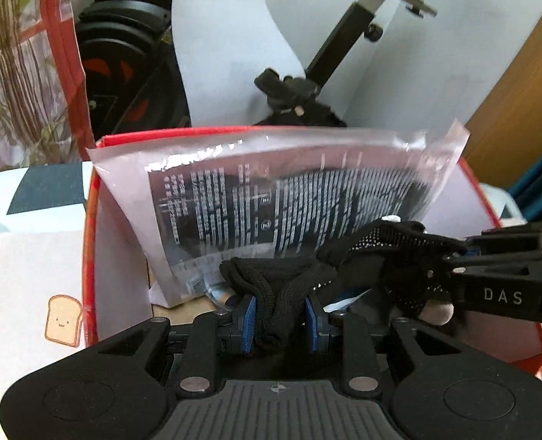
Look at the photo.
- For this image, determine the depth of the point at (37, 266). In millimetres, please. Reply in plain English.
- Along the camera's viewing axis, the point at (37, 266) is 207 millimetres out.
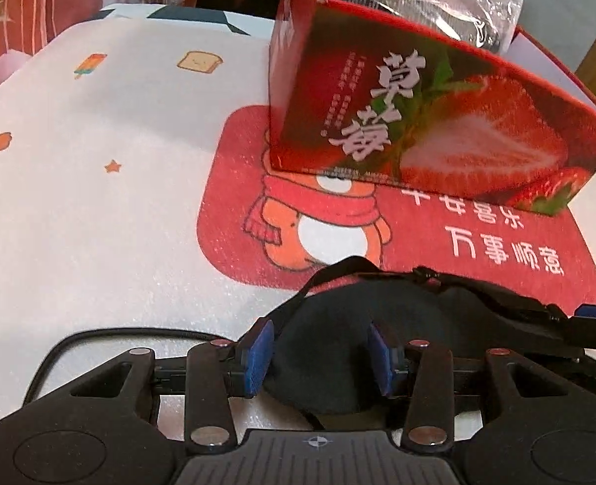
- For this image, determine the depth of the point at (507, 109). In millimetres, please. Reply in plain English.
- Along the camera's viewing axis, the point at (507, 109) is 219 millimetres out.
